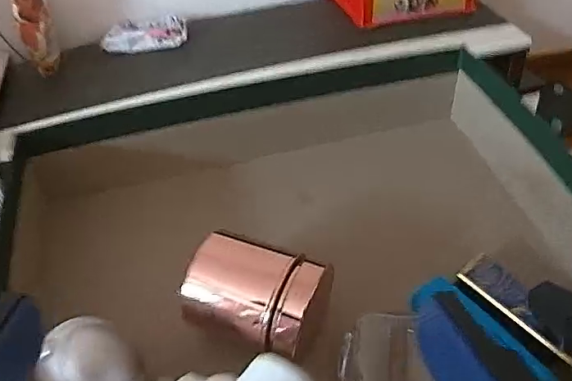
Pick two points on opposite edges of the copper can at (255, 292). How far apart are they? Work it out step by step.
Real size ≈ 3.8 cm
Opposite edges: (239, 335), (272, 247)
Size in pixels = √((272 − 239)² + (335 − 247)²) = 94 px
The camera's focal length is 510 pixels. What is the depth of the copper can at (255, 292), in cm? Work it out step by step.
Distance = focal length × real size / size in pixels = 510 × 3.8 / 94 = 20.6 cm
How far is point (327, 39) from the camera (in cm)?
105.1
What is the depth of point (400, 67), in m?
0.29
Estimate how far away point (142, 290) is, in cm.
24.7
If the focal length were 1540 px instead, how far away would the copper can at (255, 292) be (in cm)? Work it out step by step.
Distance = focal length × real size / size in pixels = 1540 × 3.8 / 94 = 62.3 cm
